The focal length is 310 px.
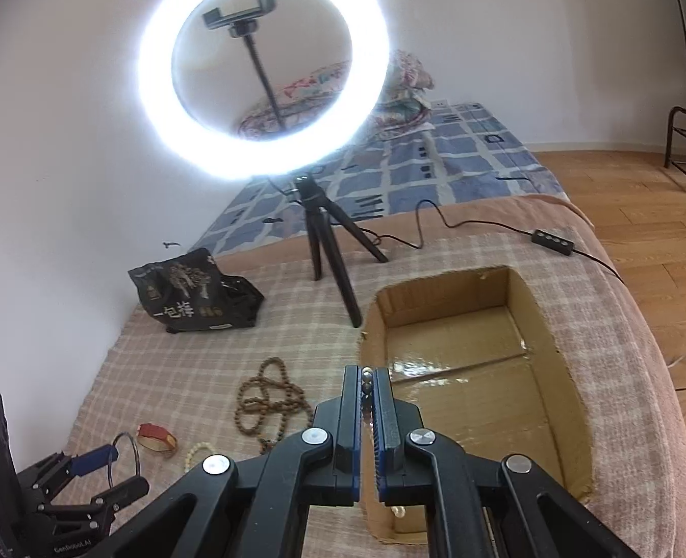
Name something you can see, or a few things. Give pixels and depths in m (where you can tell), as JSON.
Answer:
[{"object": "open box", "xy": [535, 396], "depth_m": 0.247}, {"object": "ring light", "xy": [260, 74]}]

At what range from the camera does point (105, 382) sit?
499 mm

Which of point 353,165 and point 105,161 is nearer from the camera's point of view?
point 105,161

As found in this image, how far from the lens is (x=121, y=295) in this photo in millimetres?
643

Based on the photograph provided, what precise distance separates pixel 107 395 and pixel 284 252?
47.9 centimetres

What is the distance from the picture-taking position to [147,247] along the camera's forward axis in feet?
2.43

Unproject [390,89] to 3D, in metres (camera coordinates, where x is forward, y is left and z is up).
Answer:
(0.908, -0.152, 0.639)

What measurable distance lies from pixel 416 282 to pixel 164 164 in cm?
85.8

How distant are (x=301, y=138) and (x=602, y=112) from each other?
1771 millimetres

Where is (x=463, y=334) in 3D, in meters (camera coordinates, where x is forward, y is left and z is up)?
(0.333, -0.136, -0.062)

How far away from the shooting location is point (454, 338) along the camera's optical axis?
33.3cm

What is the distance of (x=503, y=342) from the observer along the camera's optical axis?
0.30m

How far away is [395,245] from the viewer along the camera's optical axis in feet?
1.70

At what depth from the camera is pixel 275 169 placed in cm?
33.7

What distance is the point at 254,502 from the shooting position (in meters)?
0.05

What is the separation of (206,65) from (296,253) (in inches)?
39.19

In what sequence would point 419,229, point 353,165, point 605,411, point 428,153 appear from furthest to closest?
point 353,165 > point 428,153 > point 419,229 > point 605,411

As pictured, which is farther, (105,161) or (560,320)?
(105,161)
